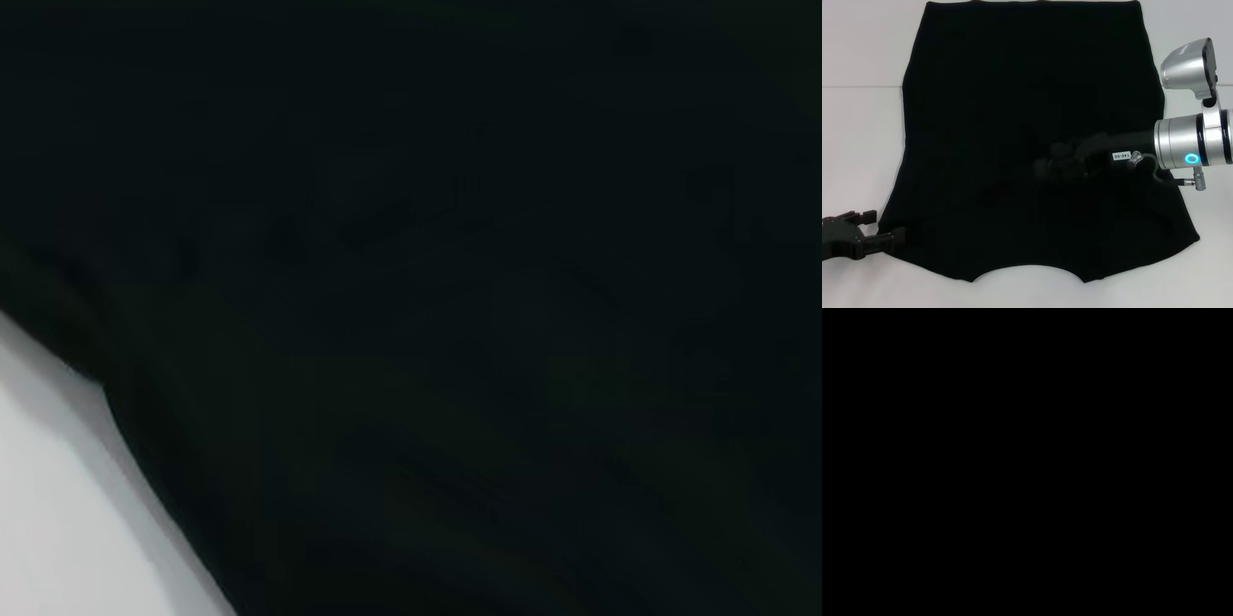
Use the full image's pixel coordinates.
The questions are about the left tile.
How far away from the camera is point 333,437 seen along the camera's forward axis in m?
0.305

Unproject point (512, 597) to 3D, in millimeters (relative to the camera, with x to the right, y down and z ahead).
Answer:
(18, 52, 282)

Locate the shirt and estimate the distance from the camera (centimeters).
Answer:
(615, 342), 36.9 centimeters

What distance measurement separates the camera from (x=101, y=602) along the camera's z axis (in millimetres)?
263

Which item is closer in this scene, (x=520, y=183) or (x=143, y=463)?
(x=143, y=463)

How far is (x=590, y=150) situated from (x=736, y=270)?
0.210 feet

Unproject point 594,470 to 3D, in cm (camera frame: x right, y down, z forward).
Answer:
(3.8, 3.4, 32.3)

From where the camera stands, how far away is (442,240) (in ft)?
1.271

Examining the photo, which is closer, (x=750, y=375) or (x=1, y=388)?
(x=1, y=388)

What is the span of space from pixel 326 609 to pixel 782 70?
352 millimetres

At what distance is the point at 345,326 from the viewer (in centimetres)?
34.3

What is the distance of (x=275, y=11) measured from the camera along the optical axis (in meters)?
0.478

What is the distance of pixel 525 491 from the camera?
310mm

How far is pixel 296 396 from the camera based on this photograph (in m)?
0.315

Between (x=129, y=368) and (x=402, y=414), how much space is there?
55 millimetres

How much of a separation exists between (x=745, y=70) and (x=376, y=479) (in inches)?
11.92

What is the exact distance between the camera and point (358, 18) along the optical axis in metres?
0.489
